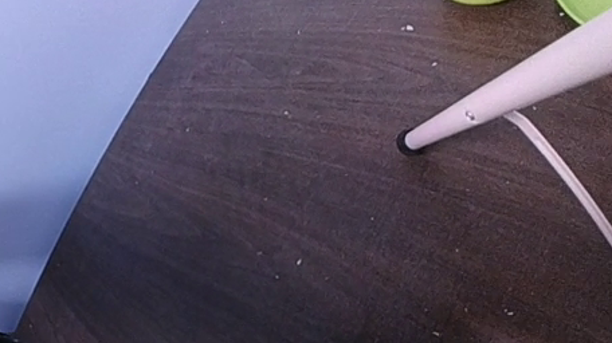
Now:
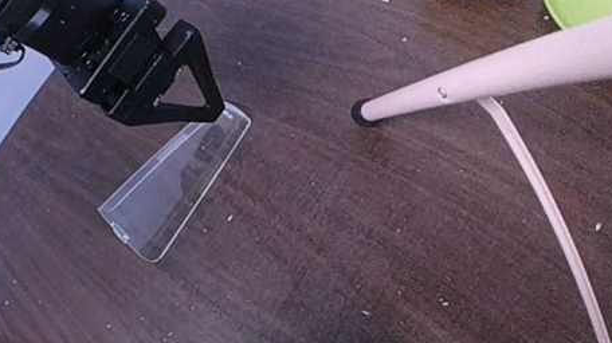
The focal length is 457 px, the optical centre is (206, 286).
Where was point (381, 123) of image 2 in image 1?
[426, 150]
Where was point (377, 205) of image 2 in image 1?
[434, 229]
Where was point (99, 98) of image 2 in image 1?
moved
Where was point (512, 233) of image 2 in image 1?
[563, 234]
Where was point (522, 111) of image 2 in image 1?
[555, 113]
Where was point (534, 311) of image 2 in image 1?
[596, 306]
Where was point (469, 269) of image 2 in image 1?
[528, 277]
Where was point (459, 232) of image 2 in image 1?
[514, 242]
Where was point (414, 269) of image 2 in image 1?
[476, 285]
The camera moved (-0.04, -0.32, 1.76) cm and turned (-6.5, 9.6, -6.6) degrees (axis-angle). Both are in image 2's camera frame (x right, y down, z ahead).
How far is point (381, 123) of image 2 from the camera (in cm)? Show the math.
Same point in image 1: (426, 150)
Lens distortion: too large to triangulate
Depth by eye ≈ 28.9 cm
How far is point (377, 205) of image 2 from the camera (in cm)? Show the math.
Same point in image 1: (434, 229)
Lens distortion: too large to triangulate
Depth by eye ≈ 27.6 cm
